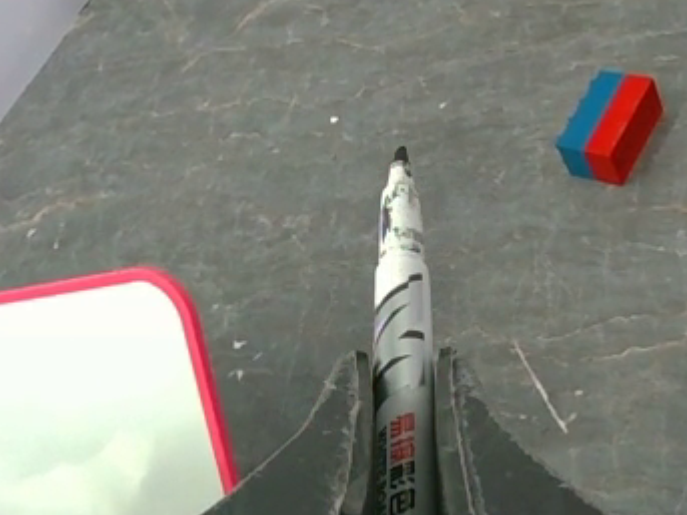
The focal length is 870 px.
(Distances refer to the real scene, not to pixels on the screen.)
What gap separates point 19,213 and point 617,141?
1.950ft

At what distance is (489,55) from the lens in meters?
0.662

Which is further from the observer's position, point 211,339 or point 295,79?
point 295,79

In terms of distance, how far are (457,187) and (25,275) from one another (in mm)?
423

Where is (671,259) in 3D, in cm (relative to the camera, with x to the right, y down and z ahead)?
(19.3, 0.1, 49.1)

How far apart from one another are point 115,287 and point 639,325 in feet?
0.934

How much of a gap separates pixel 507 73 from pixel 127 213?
1.164 ft

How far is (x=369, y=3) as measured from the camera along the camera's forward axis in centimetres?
77.4

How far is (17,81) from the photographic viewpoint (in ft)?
3.532

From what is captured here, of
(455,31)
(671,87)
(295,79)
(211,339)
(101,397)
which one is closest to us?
(101,397)

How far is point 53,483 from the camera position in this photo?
430mm

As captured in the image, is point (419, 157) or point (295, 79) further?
point (295, 79)

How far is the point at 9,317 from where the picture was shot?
16.62 inches

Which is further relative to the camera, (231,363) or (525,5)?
(525,5)

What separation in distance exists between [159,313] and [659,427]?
26.2cm

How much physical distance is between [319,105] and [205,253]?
0.156 meters

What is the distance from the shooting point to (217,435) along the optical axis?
0.375 metres

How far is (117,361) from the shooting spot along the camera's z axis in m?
0.394

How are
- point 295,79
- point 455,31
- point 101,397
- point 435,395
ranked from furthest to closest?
point 295,79
point 455,31
point 101,397
point 435,395

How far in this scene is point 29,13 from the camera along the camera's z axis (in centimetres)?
107.0

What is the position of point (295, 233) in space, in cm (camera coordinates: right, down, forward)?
(-3.4, -1.8, 66.2)

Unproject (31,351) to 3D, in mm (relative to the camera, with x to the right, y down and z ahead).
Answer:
(-145, 45, 420)

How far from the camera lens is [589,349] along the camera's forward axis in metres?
0.488
